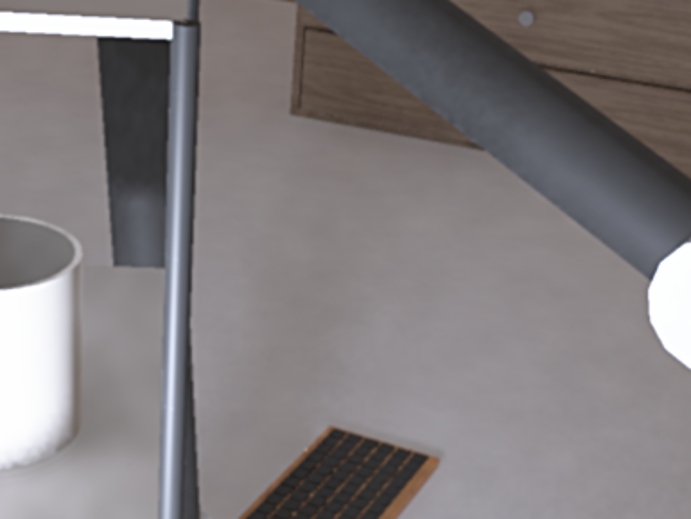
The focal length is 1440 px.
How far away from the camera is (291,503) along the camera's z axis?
1413 mm

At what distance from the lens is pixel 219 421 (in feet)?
5.201

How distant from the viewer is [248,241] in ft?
6.777

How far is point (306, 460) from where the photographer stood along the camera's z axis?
4.889 feet

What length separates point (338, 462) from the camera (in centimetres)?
149.2

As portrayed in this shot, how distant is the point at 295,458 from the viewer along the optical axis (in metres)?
1.524
